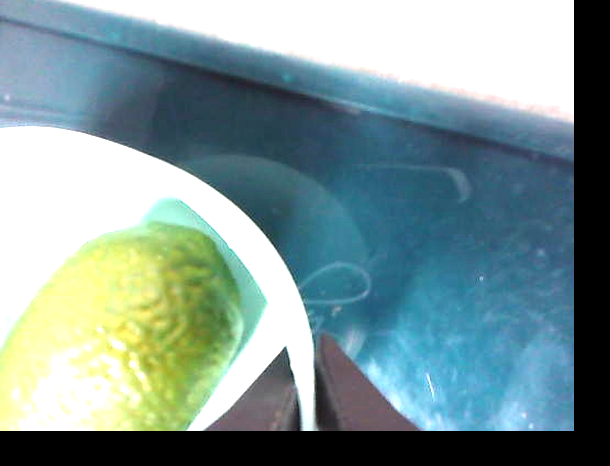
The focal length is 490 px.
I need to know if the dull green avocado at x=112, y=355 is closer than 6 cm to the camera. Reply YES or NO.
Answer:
NO.
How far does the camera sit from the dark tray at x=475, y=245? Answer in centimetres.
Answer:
Roughly 14.0 cm.
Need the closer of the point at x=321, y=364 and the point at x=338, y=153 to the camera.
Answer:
The point at x=321, y=364.
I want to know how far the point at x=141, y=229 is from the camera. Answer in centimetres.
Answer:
Roughly 12.9 cm.
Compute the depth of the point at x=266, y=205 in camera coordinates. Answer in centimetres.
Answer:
Roughly 15.4 cm.
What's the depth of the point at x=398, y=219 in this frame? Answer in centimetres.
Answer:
Roughly 14.5 cm.
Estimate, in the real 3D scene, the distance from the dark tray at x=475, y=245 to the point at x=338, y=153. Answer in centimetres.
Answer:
Roughly 4.8 cm.
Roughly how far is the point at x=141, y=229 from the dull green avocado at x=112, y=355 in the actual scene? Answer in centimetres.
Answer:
Roughly 3.3 cm.
